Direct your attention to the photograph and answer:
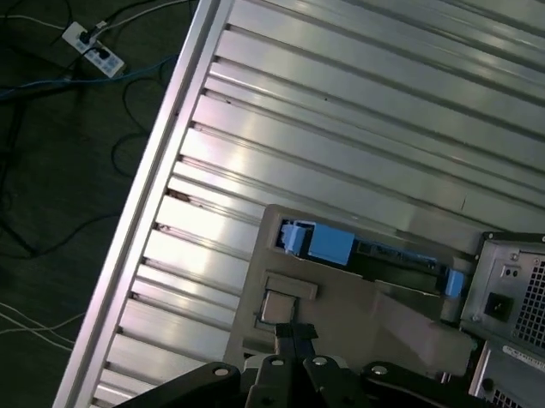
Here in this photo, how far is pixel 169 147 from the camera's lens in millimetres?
378

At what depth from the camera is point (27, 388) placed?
116.2 centimetres

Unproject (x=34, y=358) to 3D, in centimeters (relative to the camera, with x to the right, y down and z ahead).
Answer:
(-82.9, 54.0, 116.4)

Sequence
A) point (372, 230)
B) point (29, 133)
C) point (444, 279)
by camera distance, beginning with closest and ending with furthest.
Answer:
point (444, 279), point (372, 230), point (29, 133)

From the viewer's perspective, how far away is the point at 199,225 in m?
0.376

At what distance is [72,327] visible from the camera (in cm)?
117.0

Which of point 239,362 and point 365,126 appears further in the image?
point 365,126

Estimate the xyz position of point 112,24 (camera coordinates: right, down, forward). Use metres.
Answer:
(-0.583, -0.657, 1.235)

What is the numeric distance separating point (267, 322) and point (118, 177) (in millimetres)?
1028

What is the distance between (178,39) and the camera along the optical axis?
124.6 cm

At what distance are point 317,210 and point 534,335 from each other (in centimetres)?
22.6

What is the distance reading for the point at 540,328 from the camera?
28.8cm

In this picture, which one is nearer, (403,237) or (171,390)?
(171,390)

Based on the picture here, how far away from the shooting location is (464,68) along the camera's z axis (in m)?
0.396

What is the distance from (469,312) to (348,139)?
23.3 cm

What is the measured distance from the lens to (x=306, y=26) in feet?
1.289

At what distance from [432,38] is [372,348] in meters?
0.362

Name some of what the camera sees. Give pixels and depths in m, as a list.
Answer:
- power strip [93,50]: 1.205 m
- small square chip [277,307]: 0.356 m
- disk [329,243]: 0.218 m
